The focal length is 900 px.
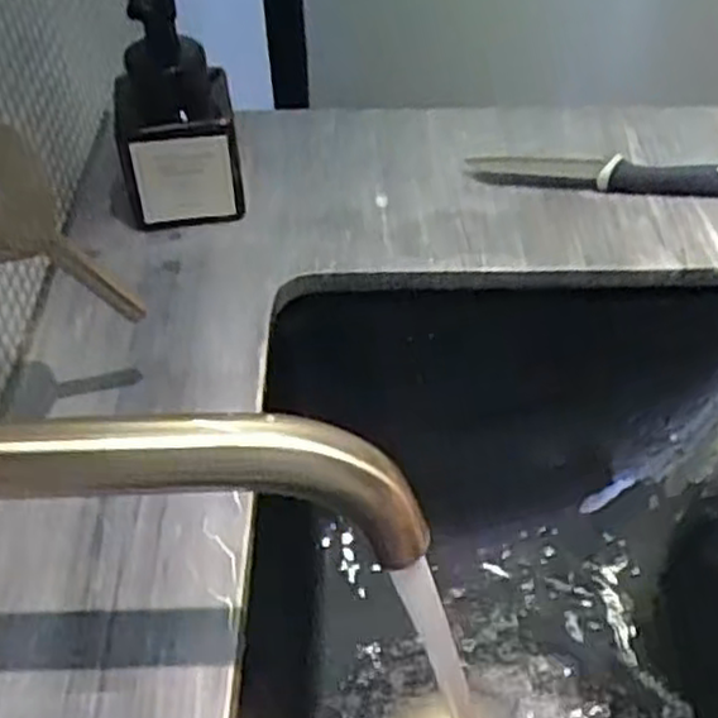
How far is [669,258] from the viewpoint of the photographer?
0.525 meters

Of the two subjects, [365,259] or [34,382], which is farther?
[365,259]

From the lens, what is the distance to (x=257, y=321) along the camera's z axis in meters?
0.487

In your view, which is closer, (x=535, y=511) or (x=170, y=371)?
(x=170, y=371)

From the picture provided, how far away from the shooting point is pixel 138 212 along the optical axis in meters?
0.535

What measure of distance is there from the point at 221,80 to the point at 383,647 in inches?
13.49

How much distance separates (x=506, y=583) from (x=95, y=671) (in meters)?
0.261

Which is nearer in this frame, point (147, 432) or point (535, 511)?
point (147, 432)

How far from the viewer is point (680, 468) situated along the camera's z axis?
52.8 cm

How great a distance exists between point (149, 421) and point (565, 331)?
0.335 m

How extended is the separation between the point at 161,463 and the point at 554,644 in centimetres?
32.7

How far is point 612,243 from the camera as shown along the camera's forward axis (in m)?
0.535

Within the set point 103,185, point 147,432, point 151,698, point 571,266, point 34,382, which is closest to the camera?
point 147,432

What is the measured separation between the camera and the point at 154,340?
481mm

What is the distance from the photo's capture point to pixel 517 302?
1.735ft

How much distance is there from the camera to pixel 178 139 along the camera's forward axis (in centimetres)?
50.0

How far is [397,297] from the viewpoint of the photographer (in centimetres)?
52.7

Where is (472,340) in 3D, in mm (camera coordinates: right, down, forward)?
(68, -11, 536)

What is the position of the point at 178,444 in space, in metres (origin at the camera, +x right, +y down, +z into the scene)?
(-0.051, 0.024, 0.256)

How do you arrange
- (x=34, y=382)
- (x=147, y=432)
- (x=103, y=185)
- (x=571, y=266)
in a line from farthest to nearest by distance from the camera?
(x=103, y=185)
(x=571, y=266)
(x=34, y=382)
(x=147, y=432)

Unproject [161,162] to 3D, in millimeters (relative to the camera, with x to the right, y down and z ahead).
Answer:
(-110, -109, 509)

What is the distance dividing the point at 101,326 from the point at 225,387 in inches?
3.02

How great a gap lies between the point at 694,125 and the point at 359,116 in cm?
24.6
